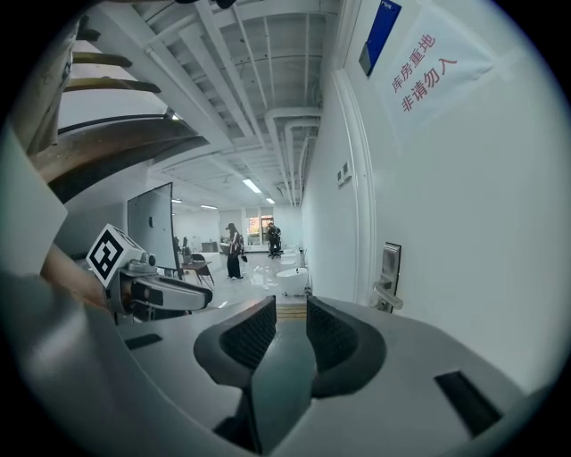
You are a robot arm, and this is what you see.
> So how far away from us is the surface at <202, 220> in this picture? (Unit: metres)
4.106 m
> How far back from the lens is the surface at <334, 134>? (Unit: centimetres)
76.2 cm
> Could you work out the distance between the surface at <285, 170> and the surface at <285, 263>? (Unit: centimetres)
251.5 cm
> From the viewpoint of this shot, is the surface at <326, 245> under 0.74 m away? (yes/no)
no
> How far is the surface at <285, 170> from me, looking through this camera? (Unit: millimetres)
2399 mm
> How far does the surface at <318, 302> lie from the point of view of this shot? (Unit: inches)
3.7 in
